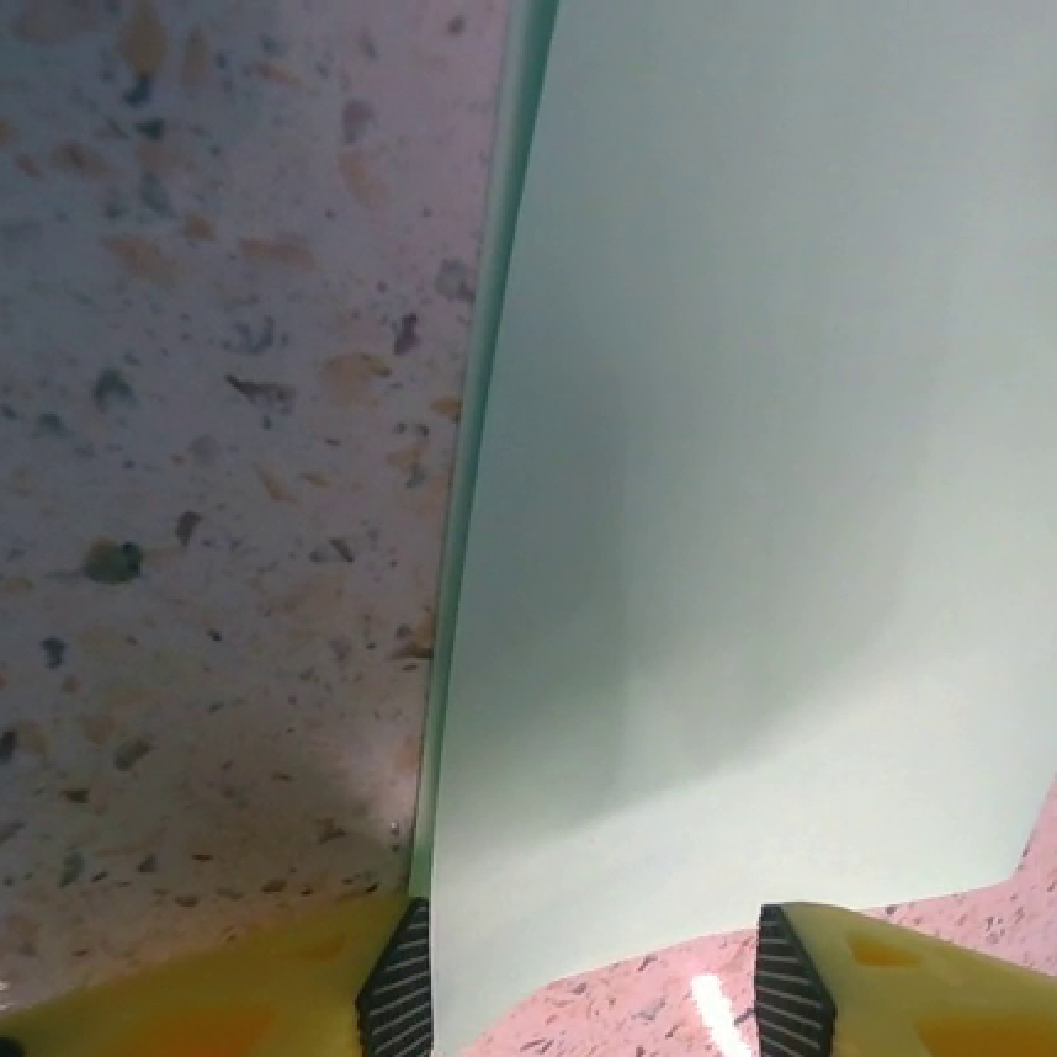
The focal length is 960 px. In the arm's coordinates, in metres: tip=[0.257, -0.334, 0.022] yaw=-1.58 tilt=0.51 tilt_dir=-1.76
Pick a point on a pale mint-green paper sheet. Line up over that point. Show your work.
Pale mint-green paper sheet: pixel (861, 338)
Going straight down, the gripper lands at: (547, 866)
Offset right in the image ≈ 0.033 m
Offset up in the image ≈ 0.051 m
Image right, in the arm's axes = (cos(yaw), sin(yaw)) = (cos(-1.58), sin(-1.58)) = (-0.009, -1.000)
Image up, in the arm's axes = (-sin(yaw), cos(yaw)) = (1.000, -0.009)
Move = offset right · image right + offset up · image up = 0.033 · (-0.009, -1.000) + 0.051 · (1.000, -0.009) = (0.051, -0.033) m
New position = tip + move = (0.257, -0.334) + (0.051, -0.033) = (0.308, -0.367) m
Distance to move = √(0.051² + (-0.033)²) = 0.061 m
Lined up before moving (within 0.02 m)? 0.061 ≥ 0.02, so no
